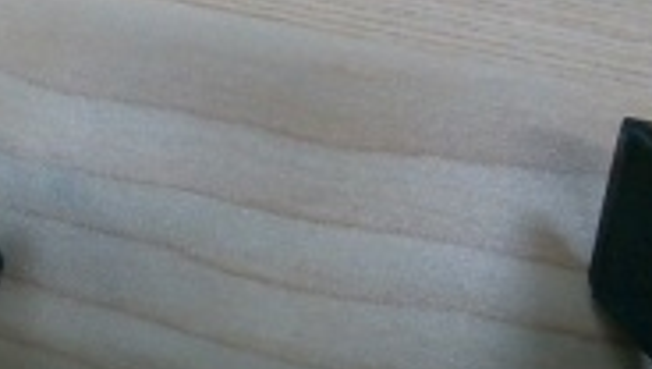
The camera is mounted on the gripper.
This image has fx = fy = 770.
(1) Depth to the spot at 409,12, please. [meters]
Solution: approx. 0.12 meters
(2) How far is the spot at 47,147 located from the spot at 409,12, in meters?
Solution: approx. 0.06 meters
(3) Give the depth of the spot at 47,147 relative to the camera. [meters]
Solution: approx. 0.11 meters
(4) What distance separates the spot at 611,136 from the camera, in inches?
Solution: approx. 5 inches
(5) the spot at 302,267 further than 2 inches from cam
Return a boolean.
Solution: true
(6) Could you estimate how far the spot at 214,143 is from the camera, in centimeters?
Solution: approx. 11 centimeters
